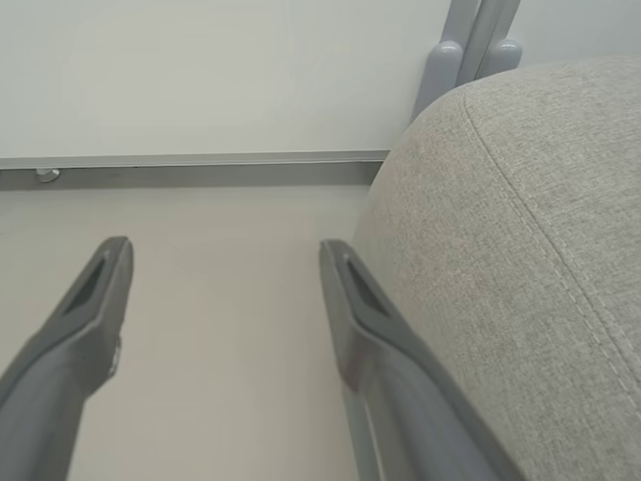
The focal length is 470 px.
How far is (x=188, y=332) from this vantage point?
0.547m

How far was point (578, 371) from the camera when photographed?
21.3 centimetres

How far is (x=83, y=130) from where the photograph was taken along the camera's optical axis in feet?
1.938

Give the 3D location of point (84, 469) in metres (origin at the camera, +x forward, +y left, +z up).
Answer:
(0.432, 0.227, -0.227)

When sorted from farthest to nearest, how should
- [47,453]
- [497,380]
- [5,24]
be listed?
[5,24], [497,380], [47,453]

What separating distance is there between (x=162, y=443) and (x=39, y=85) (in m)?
0.455

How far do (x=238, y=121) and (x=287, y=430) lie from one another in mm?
385

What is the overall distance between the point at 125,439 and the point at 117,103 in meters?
0.406

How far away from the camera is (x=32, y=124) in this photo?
567 millimetres

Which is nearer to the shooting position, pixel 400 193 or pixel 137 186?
pixel 400 193

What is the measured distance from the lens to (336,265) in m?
0.104

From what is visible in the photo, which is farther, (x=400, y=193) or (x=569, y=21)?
(x=569, y=21)

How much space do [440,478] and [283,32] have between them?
0.553m

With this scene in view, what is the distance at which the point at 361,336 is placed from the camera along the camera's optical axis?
0.288ft

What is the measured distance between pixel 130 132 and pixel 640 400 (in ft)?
1.934

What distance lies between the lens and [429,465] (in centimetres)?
6.8

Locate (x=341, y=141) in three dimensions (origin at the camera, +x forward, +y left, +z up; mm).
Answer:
(677, -28, 139)

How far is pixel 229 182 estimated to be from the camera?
73.0 cm

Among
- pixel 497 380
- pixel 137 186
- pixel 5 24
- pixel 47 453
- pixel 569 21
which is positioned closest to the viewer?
pixel 47 453

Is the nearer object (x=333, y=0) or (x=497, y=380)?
(x=497, y=380)

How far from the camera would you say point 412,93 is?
2.095 feet

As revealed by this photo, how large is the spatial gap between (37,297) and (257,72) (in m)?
0.403

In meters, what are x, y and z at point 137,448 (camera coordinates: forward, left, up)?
(0.454, 0.181, -0.211)
